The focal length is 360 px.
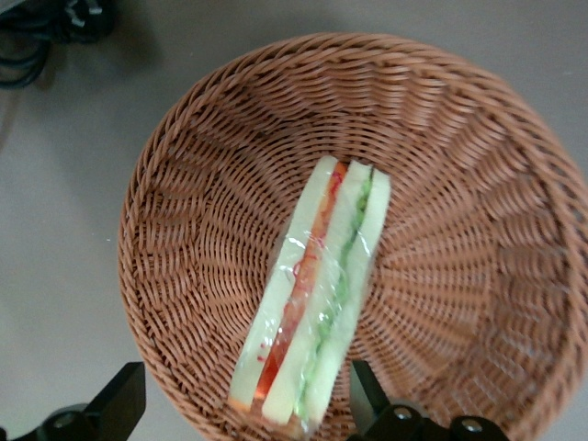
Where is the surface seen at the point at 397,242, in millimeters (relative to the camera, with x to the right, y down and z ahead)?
(69, 12, 244)

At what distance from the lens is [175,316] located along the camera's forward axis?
259 mm

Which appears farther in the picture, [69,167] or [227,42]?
[69,167]

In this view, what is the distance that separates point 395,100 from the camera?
0.212 meters

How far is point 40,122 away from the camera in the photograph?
31.0 cm

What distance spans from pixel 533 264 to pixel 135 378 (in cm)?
21.8

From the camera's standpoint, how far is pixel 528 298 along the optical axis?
0.215 meters

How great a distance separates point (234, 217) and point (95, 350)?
0.198 meters

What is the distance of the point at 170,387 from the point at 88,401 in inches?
6.22

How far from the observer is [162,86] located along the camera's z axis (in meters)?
0.278

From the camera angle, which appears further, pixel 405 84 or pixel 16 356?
pixel 16 356

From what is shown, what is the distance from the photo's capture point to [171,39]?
0.889ft

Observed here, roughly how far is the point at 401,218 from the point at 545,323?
0.102 meters

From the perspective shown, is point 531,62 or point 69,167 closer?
point 531,62

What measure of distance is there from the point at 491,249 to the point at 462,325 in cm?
5.5

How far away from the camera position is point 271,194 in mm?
257

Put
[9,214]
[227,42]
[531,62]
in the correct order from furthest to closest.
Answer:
[9,214] → [227,42] → [531,62]

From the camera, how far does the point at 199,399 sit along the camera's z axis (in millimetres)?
251

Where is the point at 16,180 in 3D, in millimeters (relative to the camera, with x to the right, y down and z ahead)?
(-257, -41, 325)

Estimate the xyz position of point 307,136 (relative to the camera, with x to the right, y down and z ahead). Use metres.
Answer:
(0.007, -0.061, 0.244)

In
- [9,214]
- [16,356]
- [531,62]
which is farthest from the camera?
[16,356]

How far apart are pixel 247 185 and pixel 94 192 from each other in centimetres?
14.8

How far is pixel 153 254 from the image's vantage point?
0.249 m
